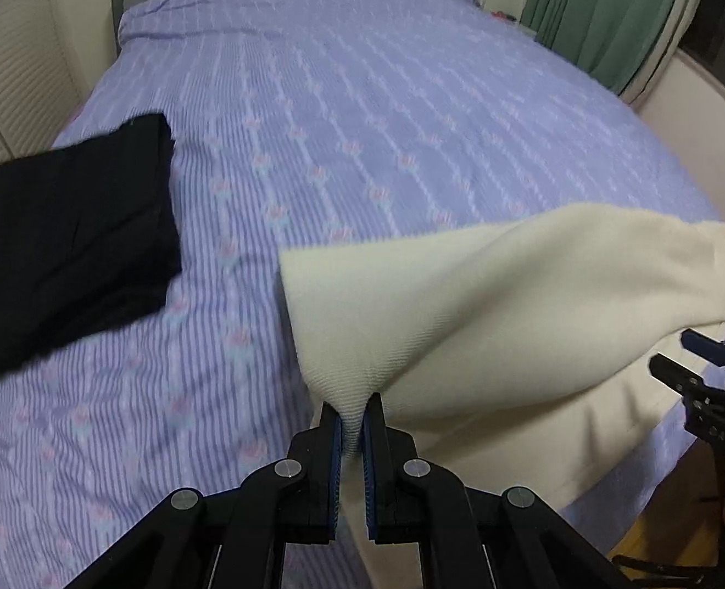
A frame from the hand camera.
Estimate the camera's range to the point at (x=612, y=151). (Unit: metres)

That's 0.485m.

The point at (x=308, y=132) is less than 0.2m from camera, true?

no

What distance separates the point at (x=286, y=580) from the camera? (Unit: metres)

Somewhere near 0.167m.

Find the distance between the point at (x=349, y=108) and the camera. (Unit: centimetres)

The point at (x=349, y=108) sits about 41.3cm away.

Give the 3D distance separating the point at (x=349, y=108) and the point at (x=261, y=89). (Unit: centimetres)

roughly 14.7cm

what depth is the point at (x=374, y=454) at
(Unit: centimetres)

Around 8.5cm.

